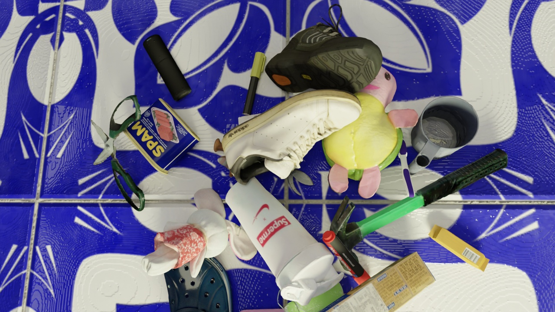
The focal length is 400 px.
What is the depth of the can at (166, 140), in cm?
74.7
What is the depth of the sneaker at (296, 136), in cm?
63.0
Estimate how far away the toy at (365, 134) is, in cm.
67.8
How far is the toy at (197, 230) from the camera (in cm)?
65.0
